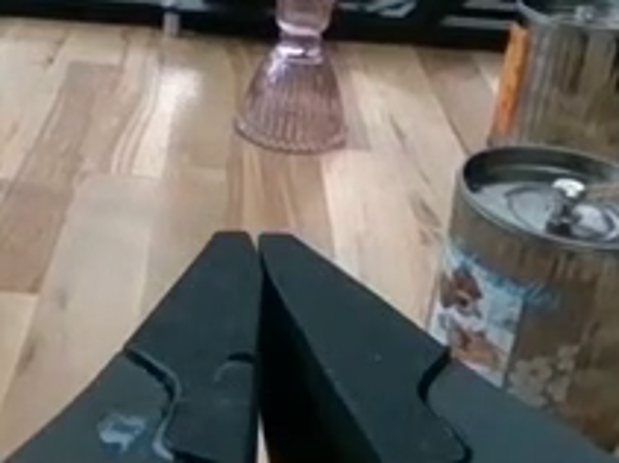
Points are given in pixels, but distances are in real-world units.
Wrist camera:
(1) Could you work out the distance between the point at column 215, row 297 and the point at column 253, row 4? No need to be exact.
Solution: 682 mm
(2) distance camera the point at column 253, row 4
No need to be exact.
Solution: 742 mm
(3) how far is it the point at column 374, row 1 to the point at column 558, row 250
No need to be exact.
Solution: 520 mm
(4) Estimate the distance between the camera and the point at column 98, row 230. No need to be exact.
Solution: 459 mm
(5) Which is farther away in this picture, the point at column 215, row 297 or the point at column 473, row 48?
Solution: the point at column 473, row 48
(6) Which has more distance from the camera: the point at column 203, row 54 or the point at column 558, row 250?
Solution: the point at column 203, row 54
(7) How far apart are the point at column 473, row 48 and the point at column 203, row 54 in real space, point to point? No need to be exact.
Solution: 228 mm
